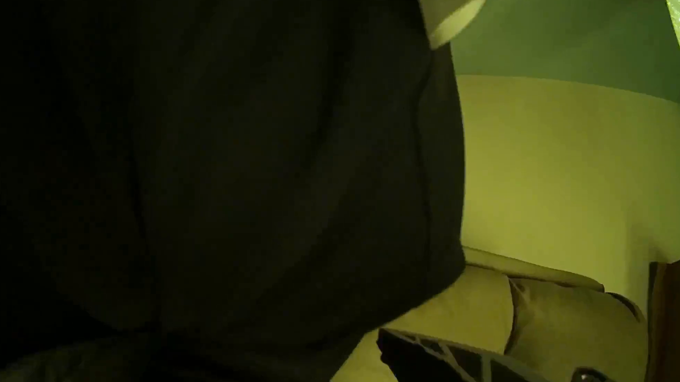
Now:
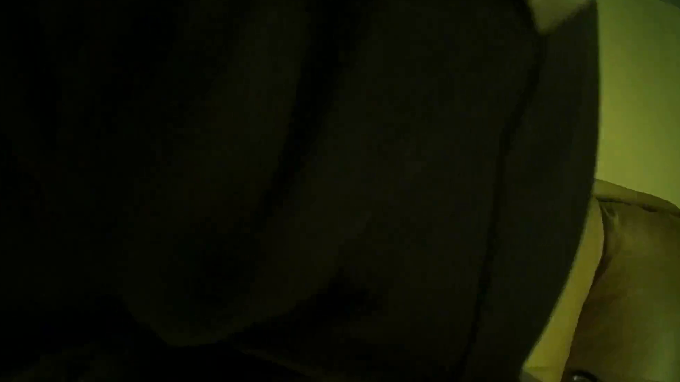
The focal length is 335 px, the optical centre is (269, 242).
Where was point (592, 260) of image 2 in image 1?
[501, 333]
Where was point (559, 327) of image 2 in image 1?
out of view
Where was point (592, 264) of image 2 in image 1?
[502, 337]
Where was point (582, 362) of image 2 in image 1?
out of view
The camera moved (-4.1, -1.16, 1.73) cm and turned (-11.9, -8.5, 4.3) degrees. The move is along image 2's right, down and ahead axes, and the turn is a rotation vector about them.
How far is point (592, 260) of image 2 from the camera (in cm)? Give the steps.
Match in image 1: (501, 333)
Lens distortion: too large to triangulate
Depth: about 39.9 cm
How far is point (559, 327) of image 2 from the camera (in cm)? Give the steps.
Match in image 1: out of view, so can't triangulate
Depth: about 40.5 cm
